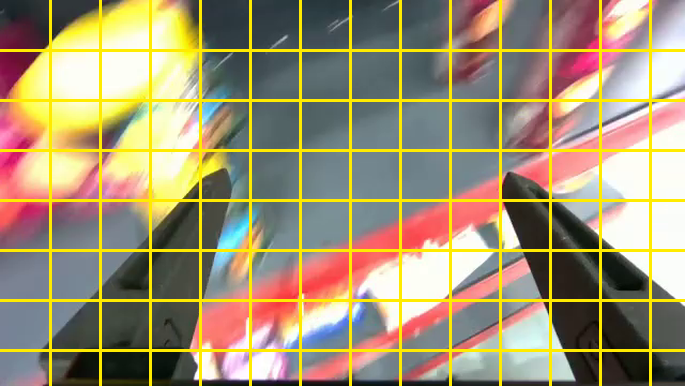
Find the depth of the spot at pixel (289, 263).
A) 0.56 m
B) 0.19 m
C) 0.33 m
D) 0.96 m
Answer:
C)
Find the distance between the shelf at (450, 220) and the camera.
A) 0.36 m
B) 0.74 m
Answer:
A)
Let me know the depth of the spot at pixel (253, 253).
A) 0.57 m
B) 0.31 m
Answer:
B)
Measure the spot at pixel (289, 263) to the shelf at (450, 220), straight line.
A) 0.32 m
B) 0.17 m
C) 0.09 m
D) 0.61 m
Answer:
B)
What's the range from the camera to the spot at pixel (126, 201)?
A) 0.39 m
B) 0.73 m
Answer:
A)
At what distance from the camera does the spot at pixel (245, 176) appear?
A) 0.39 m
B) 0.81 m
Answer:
A)
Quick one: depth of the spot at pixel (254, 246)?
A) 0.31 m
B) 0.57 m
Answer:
A)
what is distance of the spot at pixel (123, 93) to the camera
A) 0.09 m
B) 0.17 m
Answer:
B)
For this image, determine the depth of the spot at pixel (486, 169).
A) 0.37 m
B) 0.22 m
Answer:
A)
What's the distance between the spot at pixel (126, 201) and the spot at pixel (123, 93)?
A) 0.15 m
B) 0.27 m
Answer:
B)
